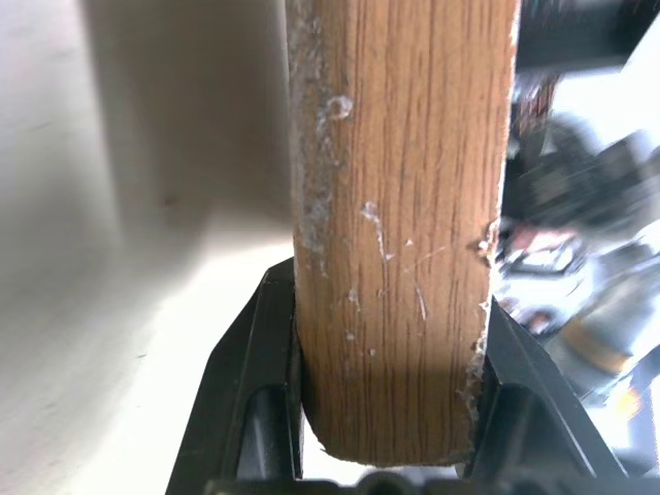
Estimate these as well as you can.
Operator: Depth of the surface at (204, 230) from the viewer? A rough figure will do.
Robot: Maybe 0.11 meters.
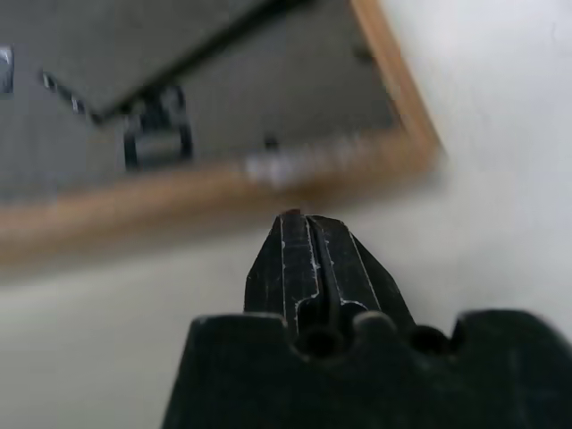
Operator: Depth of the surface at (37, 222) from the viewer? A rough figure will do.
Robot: Maybe 0.10 meters.
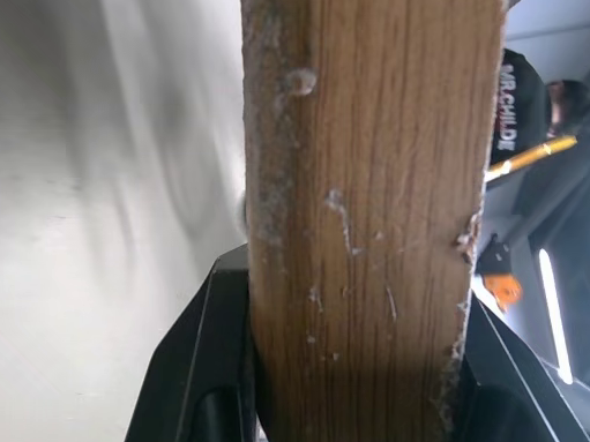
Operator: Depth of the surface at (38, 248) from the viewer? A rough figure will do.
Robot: Maybe 0.14 meters.
